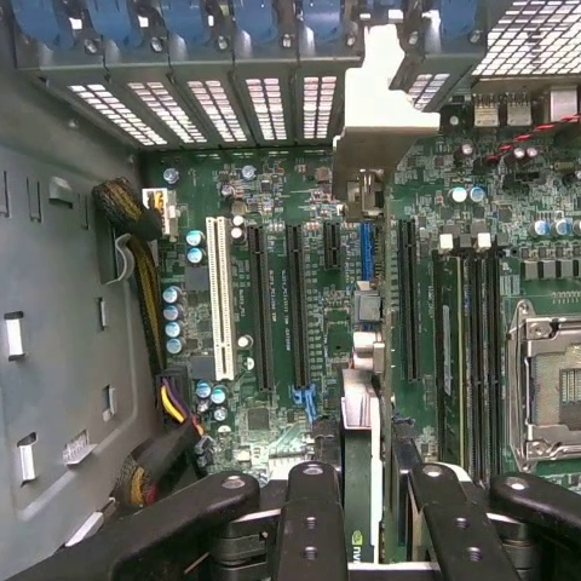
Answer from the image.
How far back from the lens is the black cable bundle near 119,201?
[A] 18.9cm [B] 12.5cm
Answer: A
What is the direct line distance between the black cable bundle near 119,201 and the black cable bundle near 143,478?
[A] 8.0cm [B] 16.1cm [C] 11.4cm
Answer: C
